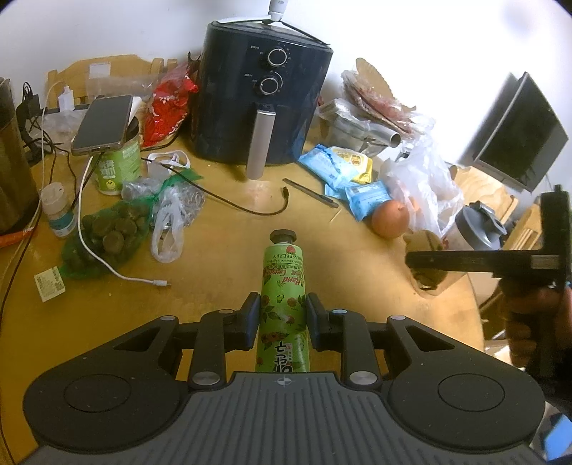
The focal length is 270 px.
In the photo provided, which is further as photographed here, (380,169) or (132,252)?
(380,169)

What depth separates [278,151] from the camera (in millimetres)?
489

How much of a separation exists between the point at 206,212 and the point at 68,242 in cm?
21.7

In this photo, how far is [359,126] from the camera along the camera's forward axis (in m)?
0.500

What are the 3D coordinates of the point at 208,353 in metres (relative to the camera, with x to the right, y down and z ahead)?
(-0.022, 0.033, 0.071)

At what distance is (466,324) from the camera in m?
0.401

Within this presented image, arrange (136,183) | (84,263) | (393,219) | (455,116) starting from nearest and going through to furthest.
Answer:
(84,263) < (136,183) < (393,219) < (455,116)

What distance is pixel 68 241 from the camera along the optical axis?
262 mm

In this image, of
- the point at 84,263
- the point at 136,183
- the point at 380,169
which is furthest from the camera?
the point at 380,169

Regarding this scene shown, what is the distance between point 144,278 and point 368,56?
31.99 inches

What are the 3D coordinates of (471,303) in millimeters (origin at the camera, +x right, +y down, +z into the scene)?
(388, 127, 440)

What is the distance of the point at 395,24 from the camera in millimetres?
547

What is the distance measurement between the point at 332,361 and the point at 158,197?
0.327 meters

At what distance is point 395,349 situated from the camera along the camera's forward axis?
0.079 meters

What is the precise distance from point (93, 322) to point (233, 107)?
0.381m

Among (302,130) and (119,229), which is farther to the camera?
(302,130)

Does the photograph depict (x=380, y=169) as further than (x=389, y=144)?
Yes

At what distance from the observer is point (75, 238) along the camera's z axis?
266mm

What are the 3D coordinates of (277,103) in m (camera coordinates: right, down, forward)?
(-0.011, -0.228, 0.403)

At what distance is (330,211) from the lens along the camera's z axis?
48.6cm

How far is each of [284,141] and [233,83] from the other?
15.0 cm

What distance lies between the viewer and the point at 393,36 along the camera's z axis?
1.900ft

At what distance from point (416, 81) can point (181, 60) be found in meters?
0.737
